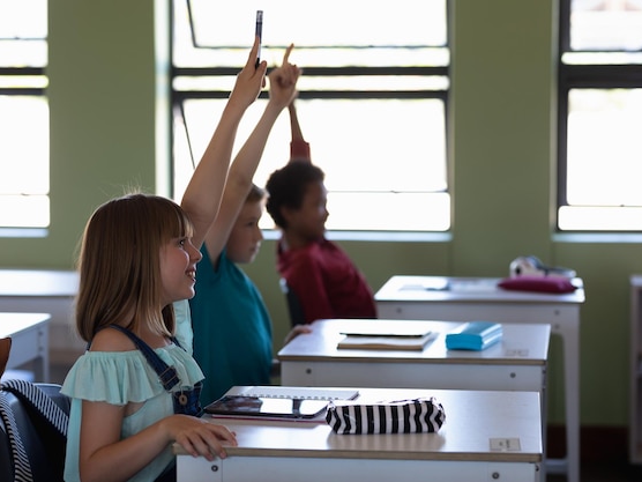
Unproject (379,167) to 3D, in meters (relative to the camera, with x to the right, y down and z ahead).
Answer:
(0.29, -0.37, 5.60)

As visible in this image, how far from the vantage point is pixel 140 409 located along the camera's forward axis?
6.76ft

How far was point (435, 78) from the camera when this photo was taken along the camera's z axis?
5.42 metres

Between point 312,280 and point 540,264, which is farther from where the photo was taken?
point 540,264

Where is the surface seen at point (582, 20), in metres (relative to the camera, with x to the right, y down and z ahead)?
(1.24, -1.04, 5.29)

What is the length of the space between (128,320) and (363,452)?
0.50m

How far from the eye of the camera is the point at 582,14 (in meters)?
5.29

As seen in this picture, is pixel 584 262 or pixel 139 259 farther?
pixel 584 262

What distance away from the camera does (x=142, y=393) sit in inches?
79.3

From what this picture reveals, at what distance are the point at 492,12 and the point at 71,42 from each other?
2.00 metres

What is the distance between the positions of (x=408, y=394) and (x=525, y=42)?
301 cm

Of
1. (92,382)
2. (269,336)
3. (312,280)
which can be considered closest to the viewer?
(92,382)

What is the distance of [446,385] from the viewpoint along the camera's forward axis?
298cm

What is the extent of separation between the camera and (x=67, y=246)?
17.8 ft

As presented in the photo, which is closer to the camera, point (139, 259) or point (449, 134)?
point (139, 259)

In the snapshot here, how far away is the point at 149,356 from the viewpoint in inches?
80.9

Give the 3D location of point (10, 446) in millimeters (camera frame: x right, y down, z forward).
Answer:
(-571, 379, 2060)

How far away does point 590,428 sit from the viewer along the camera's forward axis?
5208 millimetres

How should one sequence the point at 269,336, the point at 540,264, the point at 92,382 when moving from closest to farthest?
the point at 92,382, the point at 269,336, the point at 540,264

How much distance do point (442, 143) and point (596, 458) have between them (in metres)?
1.67

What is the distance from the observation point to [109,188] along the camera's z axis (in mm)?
5385

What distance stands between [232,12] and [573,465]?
2796 millimetres

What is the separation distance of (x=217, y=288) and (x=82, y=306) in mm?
883
